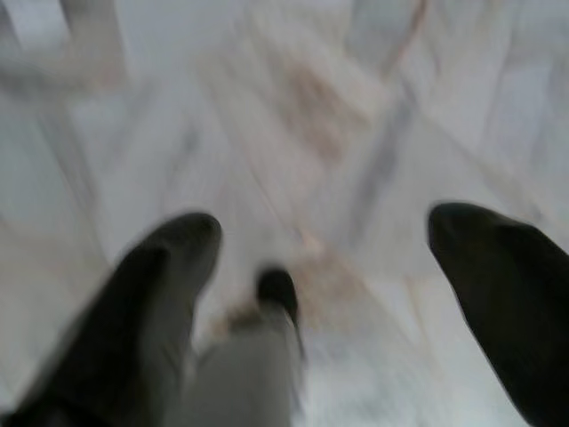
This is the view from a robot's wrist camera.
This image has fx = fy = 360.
| the surface at [34, 328] → the surface at [342, 394] length | 0.576 m |
| Euclidean the surface at [492, 347]–the surface at [534, 138] | 0.761 m |
| distant one of the surface at [34, 328], the surface at [492, 347] | The surface at [34, 328] |
| the surface at [464, 57] distance from lens | 0.697 m |
| camera range to the surface at [534, 138] | 0.681 m |
| the surface at [426, 123] depth from viewpoint | 0.685 m |
| real distance the surface at [426, 123] to the surface at [464, 57] | 0.156 m |
| the surface at [342, 394] z-depth | 0.638 m |
